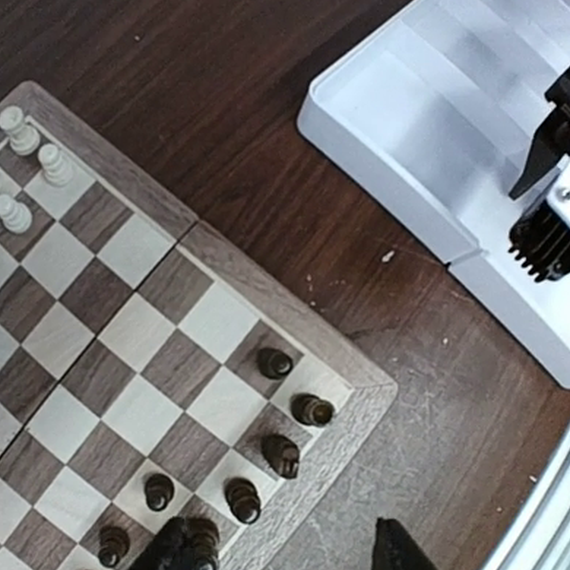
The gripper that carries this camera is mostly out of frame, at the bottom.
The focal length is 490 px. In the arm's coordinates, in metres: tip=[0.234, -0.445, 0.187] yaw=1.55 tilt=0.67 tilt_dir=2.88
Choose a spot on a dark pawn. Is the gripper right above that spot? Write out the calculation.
Dark pawn: pixel (241, 496)
Spot straight below the gripper: (230, 458)
Error right in the picture ~ 0.003 m
Error up in the picture ~ -0.014 m
Picture right, in the arm's axes = (cos(yaw), sin(yaw)) = (cos(1.55), sin(1.55)) = (0.021, 1.000)
Picture up, in the arm's axes = (-sin(yaw), cos(yaw)) = (-1.000, 0.021)
Move = error right * picture right + error up * picture up = 0.003 * (0.021, 1.000) + (-0.014) * (-1.000, 0.021) = (0.014, 0.003) m
Target = tip + move = (0.234, -0.445) + (0.014, 0.003) = (0.248, -0.442) m
Length of the move = sqrt(0.014**2 + 0.003**2) = 0.014 m
Lined up (within 0.02 m)? 0.014 < 0.02, so yes
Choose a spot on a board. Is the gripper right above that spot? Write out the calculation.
Board: pixel (95, 369)
Spot straight below the gripper: (230, 458)
Error right in the picture ~ -0.069 m
Error up in the picture ~ 0.044 m
Picture right, in the arm's axes = (cos(yaw), sin(yaw)) = (cos(1.55), sin(1.55)) = (0.021, 1.000)
Picture up, in the arm's axes = (-sin(yaw), cos(yaw)) = (-1.000, 0.021)
Move = error right * picture right + error up * picture up = -0.069 * (0.021, 1.000) + 0.044 * (-1.000, 0.021) = (-0.045, -0.068) m
Target = tip + move = (0.234, -0.445) + (-0.045, -0.068) = (0.189, -0.513) m
Length of the move = sqrt((-0.045)**2 + (-0.068)**2) = 0.082 m
Lined up (within 0.02 m)? 0.082 >= 0.02, so no
